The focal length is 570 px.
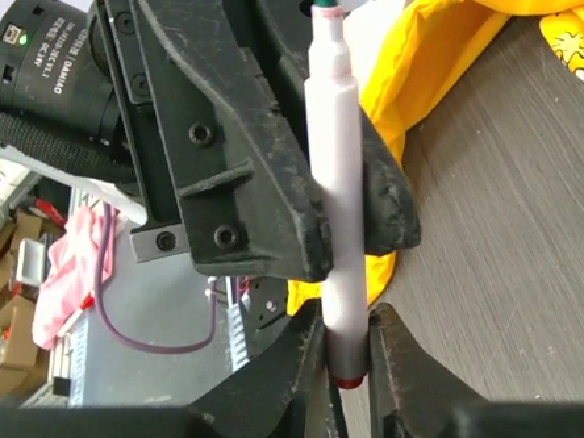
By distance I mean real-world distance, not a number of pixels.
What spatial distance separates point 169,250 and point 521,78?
41.5cm

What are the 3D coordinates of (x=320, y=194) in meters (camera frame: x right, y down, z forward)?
(0.005, -0.004, 0.103)

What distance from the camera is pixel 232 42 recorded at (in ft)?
0.463

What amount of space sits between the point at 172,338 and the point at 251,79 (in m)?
0.659

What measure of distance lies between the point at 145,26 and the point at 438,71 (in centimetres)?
40.5

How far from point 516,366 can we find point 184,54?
1.147 ft

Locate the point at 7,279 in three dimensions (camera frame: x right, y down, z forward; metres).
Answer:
(-1.642, 0.357, 3.501)

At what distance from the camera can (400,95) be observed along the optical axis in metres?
0.514

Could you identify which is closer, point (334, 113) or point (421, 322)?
point (334, 113)

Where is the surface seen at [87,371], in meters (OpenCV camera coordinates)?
(-0.306, 0.232, 0.891)

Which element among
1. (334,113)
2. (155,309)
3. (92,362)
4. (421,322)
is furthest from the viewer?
(92,362)

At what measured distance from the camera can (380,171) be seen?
10.2 centimetres

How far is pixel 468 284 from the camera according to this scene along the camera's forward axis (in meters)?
0.451

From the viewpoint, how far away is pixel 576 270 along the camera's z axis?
0.387m

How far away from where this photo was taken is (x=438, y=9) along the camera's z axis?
460mm

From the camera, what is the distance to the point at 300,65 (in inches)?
5.36

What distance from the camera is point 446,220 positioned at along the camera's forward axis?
1.616 ft

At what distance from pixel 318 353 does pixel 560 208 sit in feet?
1.195

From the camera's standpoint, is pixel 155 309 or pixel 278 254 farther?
pixel 155 309

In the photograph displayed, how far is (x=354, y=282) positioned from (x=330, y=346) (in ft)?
0.067

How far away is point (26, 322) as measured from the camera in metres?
2.986

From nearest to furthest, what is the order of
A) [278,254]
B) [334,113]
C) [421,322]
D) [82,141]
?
1. [334,113]
2. [278,254]
3. [82,141]
4. [421,322]

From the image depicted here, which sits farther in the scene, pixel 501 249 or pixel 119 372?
pixel 119 372
